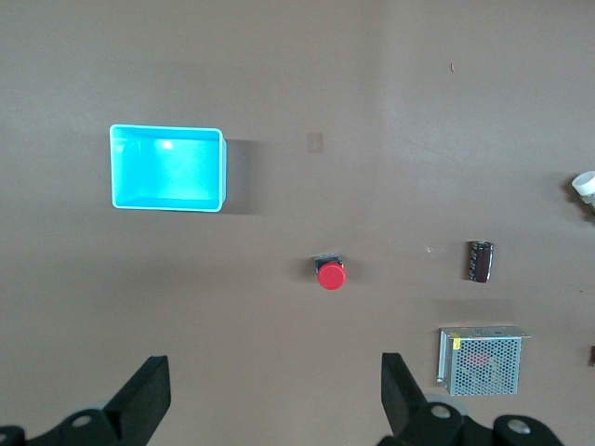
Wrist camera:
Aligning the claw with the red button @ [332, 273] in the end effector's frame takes 5.3cm right and 3.0cm down.
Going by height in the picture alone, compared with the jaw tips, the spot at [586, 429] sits lower.
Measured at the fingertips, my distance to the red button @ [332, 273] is 33.1cm.
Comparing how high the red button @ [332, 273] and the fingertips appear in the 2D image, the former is higher.
